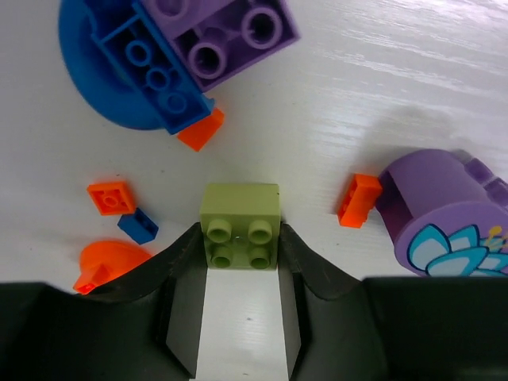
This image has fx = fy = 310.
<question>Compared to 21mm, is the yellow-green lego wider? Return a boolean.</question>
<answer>true</answer>
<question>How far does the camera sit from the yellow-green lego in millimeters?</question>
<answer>123</answer>
